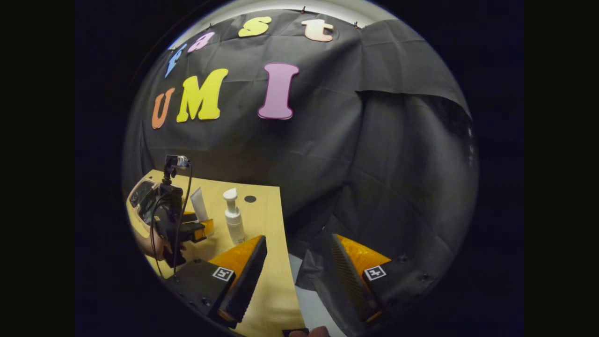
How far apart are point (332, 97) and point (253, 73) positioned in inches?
17.19

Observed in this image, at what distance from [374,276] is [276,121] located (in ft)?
2.574

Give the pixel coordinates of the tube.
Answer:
[198, 203]

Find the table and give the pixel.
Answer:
(266, 220)

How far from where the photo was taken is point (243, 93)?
0.614m

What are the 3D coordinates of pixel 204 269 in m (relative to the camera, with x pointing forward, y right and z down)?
(0.067, -0.057, 0.061)

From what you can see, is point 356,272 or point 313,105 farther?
point 313,105

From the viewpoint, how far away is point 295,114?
2.329ft

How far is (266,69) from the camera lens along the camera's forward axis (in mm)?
558

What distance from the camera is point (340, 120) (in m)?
0.760

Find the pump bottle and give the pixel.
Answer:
[233, 215]

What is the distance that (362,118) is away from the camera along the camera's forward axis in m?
0.757

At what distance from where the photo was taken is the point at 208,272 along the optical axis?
0.213ft

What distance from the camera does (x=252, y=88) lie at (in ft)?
1.980

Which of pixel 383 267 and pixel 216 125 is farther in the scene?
pixel 216 125

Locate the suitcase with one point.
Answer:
[140, 194]

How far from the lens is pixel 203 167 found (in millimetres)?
775

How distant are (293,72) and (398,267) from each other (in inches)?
33.90

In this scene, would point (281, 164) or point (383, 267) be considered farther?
point (281, 164)

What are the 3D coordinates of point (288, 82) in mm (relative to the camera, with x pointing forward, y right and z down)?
(609, -42, -560)

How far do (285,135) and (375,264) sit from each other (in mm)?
764
